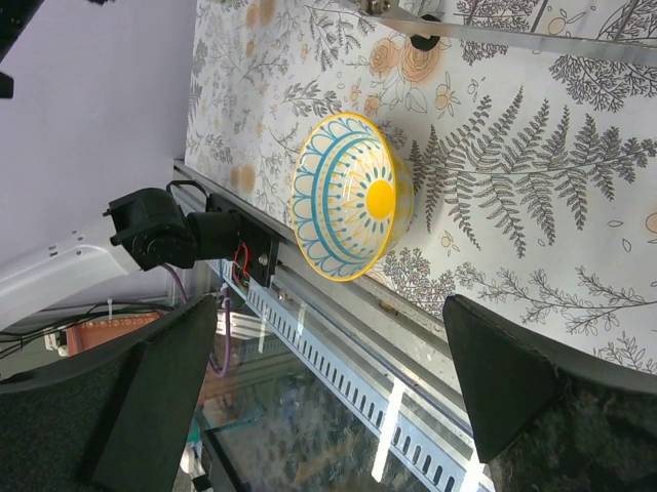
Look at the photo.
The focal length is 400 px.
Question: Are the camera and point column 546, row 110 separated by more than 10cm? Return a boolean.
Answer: true

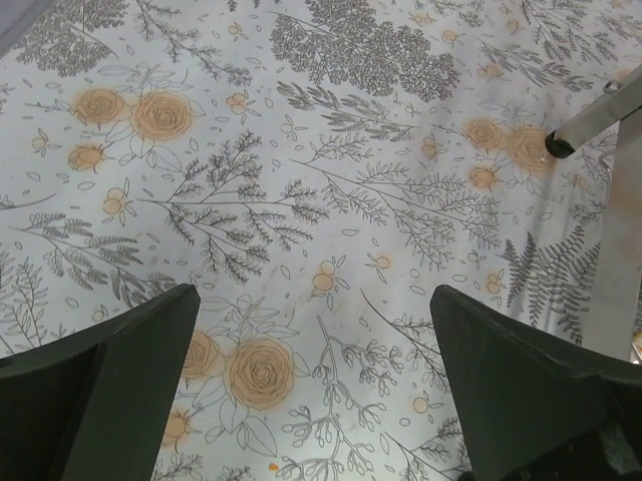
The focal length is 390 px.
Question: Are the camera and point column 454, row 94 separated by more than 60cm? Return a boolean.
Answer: false

